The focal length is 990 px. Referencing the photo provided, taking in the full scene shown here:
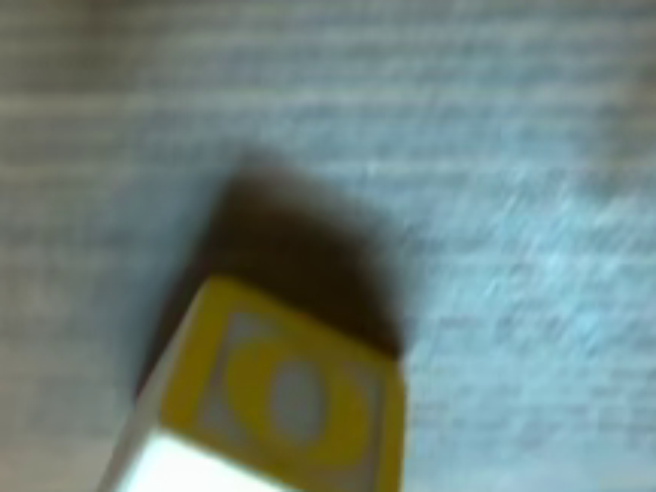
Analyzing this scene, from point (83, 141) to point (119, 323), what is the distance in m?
0.028

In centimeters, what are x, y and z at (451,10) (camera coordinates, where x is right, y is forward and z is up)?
(1.4, 10.8, 2.6)

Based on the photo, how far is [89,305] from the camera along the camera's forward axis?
0.137m

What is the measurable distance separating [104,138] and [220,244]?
2.0cm

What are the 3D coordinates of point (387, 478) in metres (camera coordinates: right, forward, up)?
(0.007, 0.119, -0.027)

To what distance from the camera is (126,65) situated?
11.7cm

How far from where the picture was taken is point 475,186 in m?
0.120

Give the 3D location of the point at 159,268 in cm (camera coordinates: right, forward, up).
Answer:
(-2.3, 13.3, -0.3)

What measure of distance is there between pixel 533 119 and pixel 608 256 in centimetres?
2.1

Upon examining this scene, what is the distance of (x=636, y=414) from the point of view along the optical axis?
136mm

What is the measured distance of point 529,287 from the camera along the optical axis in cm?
12.7

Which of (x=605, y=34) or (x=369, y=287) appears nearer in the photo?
(x=605, y=34)

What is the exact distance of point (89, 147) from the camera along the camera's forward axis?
123 millimetres

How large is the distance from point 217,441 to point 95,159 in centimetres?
3.9

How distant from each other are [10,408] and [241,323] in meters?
0.047

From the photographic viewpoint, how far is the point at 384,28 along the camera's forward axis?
11.0 cm

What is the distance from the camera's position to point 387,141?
11.8 cm

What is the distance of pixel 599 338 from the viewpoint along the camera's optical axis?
0.427 feet
